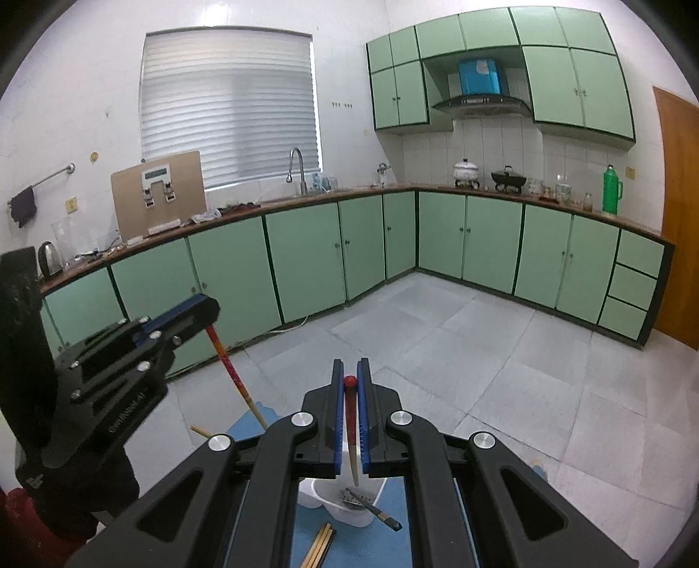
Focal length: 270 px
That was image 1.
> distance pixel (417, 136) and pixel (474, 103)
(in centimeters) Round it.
101
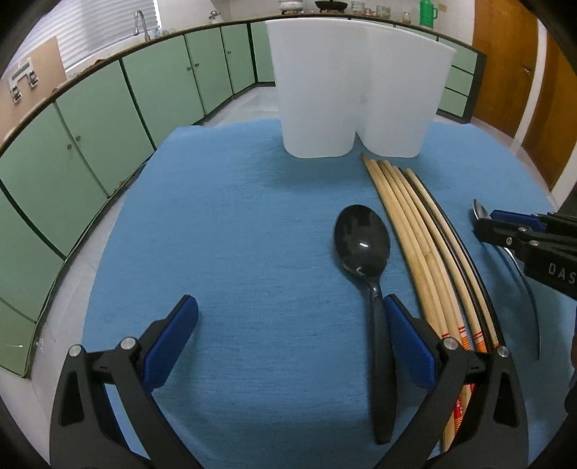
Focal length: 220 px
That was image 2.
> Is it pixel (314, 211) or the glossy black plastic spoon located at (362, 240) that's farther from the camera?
pixel (314, 211)
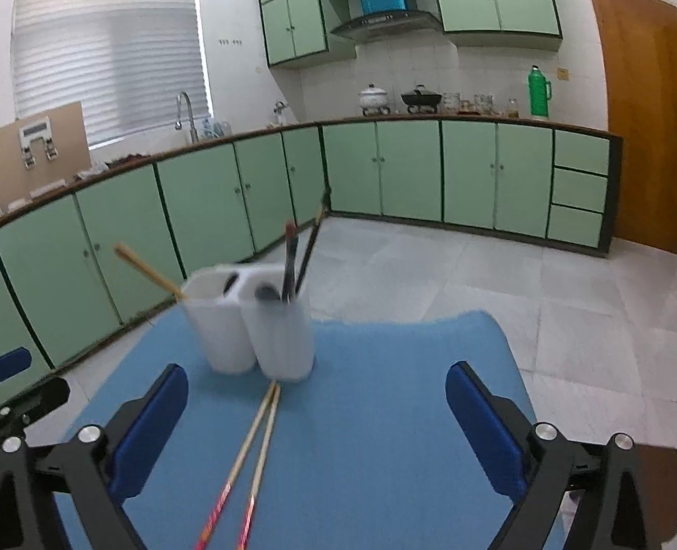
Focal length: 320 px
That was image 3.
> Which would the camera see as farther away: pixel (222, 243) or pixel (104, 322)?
pixel (222, 243)
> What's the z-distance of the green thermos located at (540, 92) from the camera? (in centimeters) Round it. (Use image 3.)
141
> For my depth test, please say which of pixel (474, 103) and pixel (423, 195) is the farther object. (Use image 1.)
pixel (423, 195)
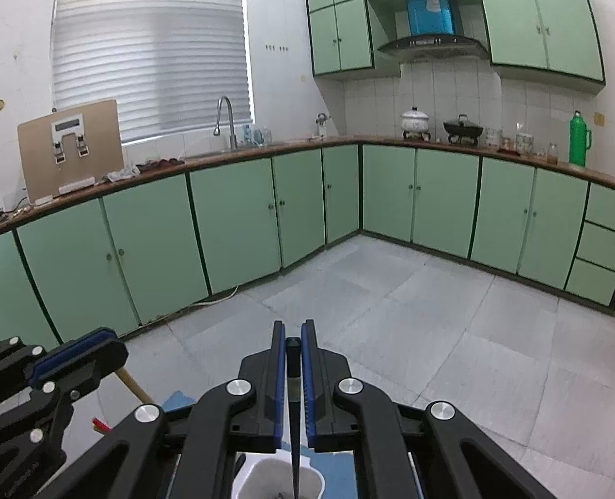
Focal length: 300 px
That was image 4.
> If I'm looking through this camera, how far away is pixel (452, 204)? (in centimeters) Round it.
181
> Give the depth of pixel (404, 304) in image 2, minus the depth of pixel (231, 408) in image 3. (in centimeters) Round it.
-22
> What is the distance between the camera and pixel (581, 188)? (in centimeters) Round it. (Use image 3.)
147
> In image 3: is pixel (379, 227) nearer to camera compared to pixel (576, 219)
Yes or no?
no
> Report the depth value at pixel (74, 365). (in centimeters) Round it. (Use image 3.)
111
